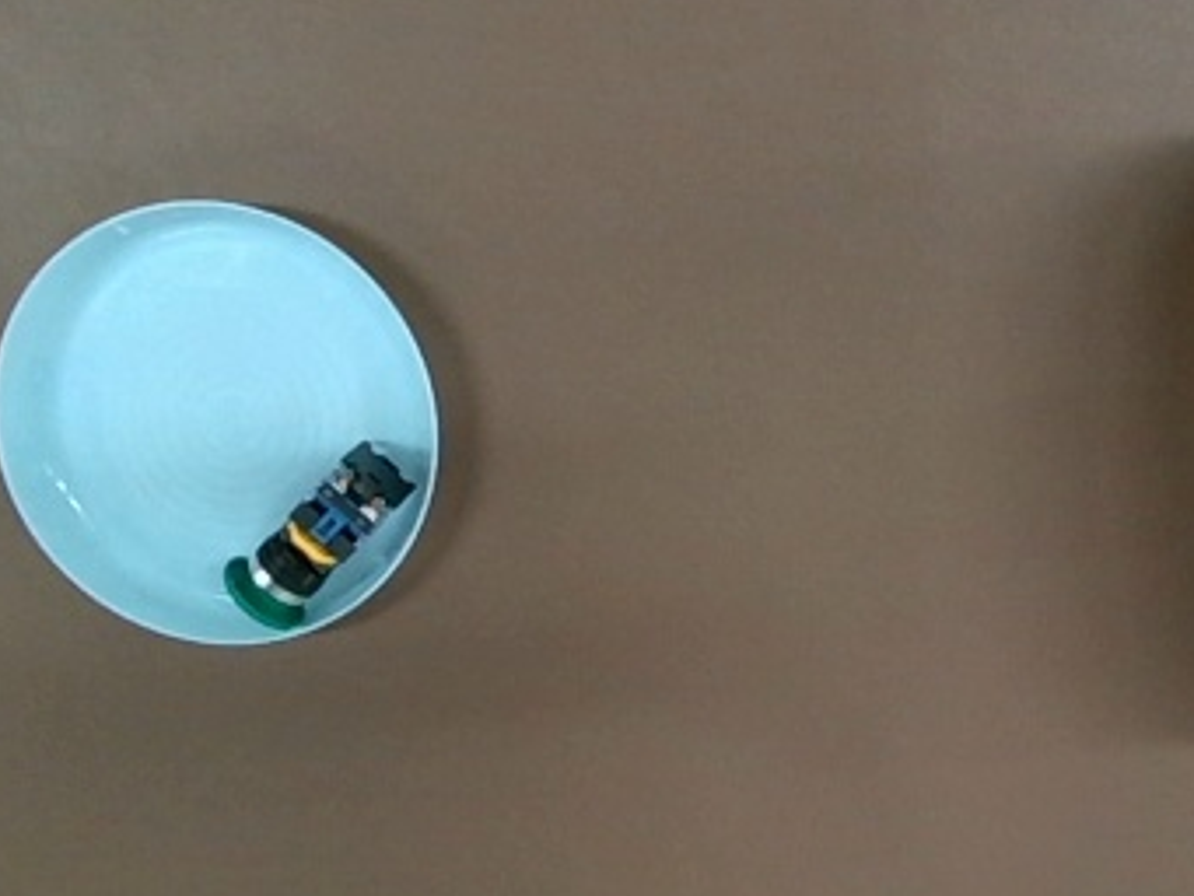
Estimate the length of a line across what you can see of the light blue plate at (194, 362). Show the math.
Physical size ≈ 18.2 cm
Edges: (215, 204), (215, 642)
Apparent size = 642 − 204 = 438 px
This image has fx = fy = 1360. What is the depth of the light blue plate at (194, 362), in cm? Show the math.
Depth = focal length × physical size ÷ apparent size = 1360 × 18.2 ÷ 438 = 56.5 cm
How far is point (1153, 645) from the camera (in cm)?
57.6
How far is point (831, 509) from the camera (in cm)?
56.9
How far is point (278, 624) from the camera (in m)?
0.552
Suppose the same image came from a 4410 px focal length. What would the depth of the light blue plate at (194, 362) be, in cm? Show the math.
Depth = focal length × physical size ÷ apparent size = 4410 × 18.2 ÷ 438 = 183.2 cm
